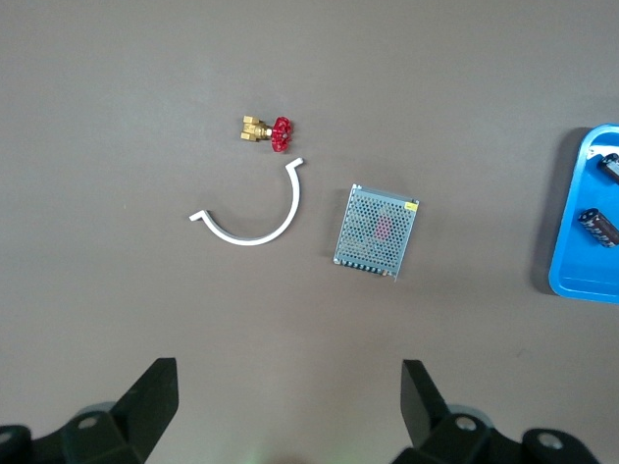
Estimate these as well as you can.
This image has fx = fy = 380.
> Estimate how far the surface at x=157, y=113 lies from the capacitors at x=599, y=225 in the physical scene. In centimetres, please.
69.9
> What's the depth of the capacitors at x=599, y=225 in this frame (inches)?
22.3
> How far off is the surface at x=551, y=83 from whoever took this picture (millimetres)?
560
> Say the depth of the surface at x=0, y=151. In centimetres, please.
61.3
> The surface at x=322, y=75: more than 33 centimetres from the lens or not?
yes
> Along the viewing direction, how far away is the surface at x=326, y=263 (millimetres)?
623
